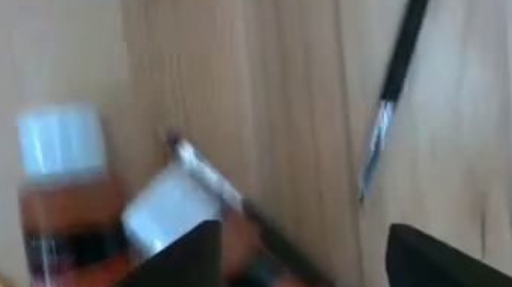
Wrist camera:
If someone slid the white cap at 59,128 over to the brown bottle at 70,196, would it travel up or down in the frame?

down

In which horizontal direction in the image must the white cap at 59,128 be moved to line up with the gripper?

right

Does the brown bottle show up to the right of the hand in the frame? Yes or no?

No

do the fingertips overshoot the white cap at 59,128 when the gripper goes 0.93 in forward? Yes or no?

No

